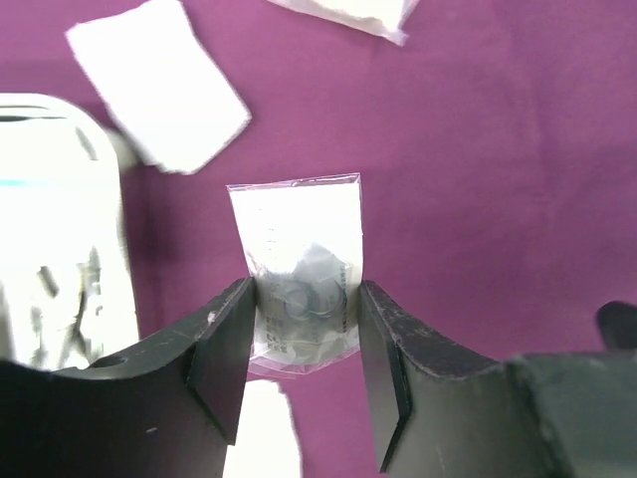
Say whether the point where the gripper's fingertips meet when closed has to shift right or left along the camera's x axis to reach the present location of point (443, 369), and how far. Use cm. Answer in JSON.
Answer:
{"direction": "right", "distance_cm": 2.6}

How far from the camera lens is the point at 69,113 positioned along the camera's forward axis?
0.502 ft

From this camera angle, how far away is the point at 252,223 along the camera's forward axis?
0.14 meters

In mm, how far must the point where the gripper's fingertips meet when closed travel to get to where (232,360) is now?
43

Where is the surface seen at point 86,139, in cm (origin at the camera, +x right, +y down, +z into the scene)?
(-11.7, -5.2, 19.2)

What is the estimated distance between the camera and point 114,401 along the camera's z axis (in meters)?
0.05

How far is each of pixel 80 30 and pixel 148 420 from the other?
18.5 centimetres

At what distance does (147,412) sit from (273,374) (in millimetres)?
180

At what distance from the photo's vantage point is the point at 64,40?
0.19 meters

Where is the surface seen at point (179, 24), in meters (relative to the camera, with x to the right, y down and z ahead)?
(-0.065, -0.101, 0.177)

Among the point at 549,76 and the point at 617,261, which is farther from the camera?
the point at 617,261

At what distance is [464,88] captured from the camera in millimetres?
195

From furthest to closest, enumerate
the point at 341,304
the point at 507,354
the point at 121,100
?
the point at 507,354 > the point at 121,100 > the point at 341,304

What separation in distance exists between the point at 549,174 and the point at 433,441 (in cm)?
19.1

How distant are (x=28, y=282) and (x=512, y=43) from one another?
0.28m

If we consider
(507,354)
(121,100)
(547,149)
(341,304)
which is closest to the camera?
(341,304)

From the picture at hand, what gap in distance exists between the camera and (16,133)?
18.8 centimetres

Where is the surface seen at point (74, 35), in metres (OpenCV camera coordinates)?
(-0.111, -0.093, 0.172)

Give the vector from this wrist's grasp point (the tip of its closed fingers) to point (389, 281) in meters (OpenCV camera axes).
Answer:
(0.044, 0.004, 0.070)

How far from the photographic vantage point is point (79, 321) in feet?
0.70

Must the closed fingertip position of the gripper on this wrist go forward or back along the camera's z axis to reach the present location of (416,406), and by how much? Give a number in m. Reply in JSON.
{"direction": "back", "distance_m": 0.083}

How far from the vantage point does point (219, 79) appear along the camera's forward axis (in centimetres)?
18.4

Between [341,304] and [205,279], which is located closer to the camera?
[341,304]

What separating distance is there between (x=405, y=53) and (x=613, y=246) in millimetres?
157

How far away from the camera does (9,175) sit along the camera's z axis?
191 millimetres

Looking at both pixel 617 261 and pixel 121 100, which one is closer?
pixel 121 100

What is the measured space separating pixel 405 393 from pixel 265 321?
3.35 inches
